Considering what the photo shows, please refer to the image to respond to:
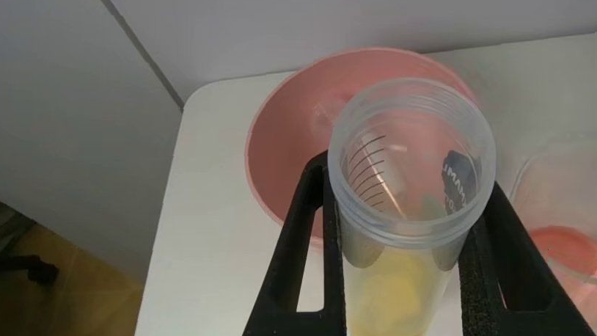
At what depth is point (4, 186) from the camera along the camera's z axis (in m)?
0.729

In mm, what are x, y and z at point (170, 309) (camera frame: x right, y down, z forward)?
(-91, 103, 353)

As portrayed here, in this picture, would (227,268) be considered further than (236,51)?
No

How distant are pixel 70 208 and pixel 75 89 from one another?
0.340 metres

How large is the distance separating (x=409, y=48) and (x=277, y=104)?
0.149m

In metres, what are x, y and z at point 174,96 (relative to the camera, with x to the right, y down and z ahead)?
(-0.119, -0.070, 0.484)

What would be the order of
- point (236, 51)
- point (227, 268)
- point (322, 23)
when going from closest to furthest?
point (227, 268) → point (322, 23) → point (236, 51)

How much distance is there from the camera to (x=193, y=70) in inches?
17.72

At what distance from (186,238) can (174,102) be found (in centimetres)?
16.9

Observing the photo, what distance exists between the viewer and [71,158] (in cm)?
62.8

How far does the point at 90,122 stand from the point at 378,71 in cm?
34.7

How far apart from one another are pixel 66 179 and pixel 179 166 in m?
0.338

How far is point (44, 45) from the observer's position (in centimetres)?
44.3

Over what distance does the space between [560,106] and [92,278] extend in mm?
1250

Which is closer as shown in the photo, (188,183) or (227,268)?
(227,268)

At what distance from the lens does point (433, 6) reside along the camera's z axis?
0.373 meters

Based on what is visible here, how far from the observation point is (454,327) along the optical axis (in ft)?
0.951

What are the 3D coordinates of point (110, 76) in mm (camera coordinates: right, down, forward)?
(-173, -85, 468)

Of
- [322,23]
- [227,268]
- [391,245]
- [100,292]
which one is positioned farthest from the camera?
[100,292]

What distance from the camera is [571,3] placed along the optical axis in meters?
0.360

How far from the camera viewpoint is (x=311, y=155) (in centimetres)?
36.0

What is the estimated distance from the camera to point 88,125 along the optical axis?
55.0 cm

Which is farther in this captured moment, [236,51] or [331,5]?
[236,51]
